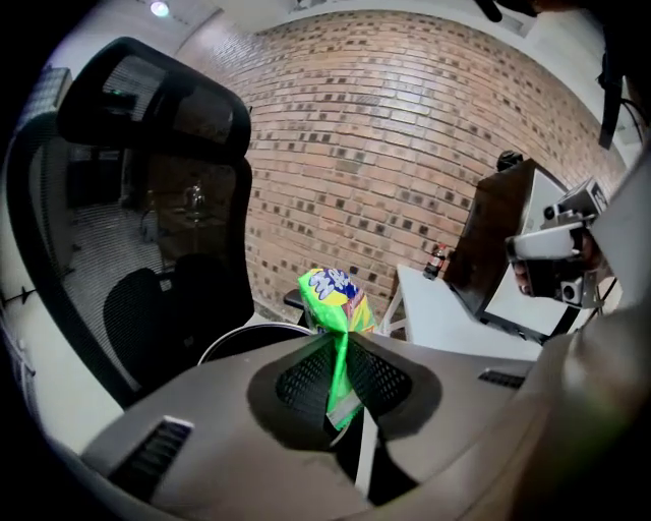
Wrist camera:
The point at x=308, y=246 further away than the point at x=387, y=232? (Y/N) Y.
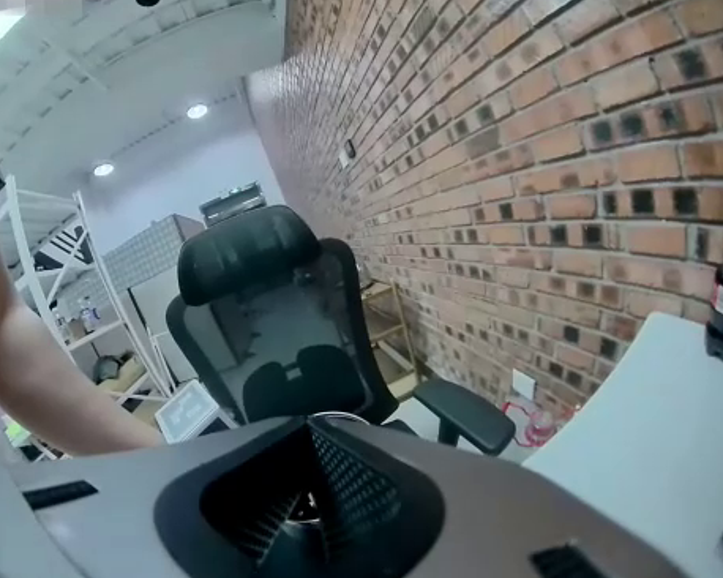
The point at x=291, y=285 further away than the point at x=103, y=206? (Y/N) N.
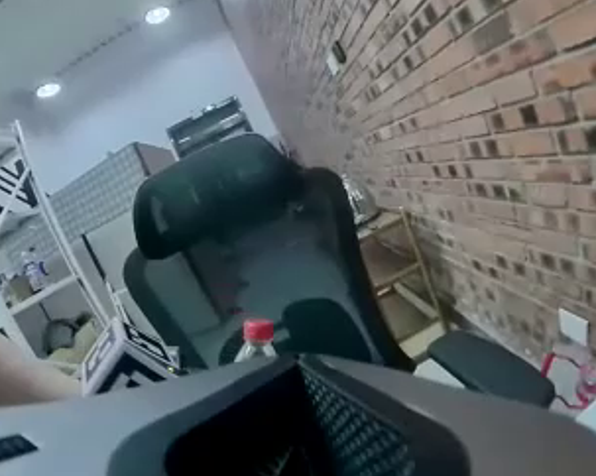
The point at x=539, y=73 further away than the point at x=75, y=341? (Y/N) N.
